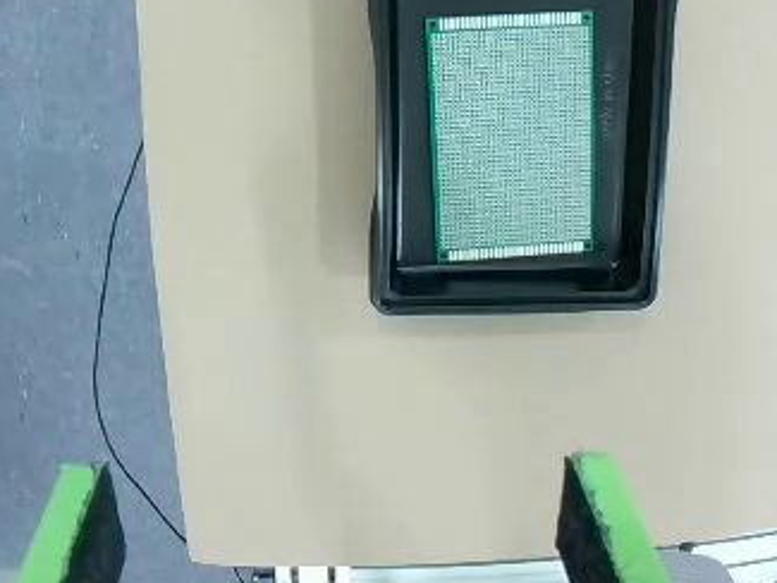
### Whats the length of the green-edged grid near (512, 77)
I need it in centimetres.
11.9 centimetres

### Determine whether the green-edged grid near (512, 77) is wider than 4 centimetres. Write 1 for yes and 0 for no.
1

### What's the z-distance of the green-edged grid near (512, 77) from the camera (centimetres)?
39.8 centimetres

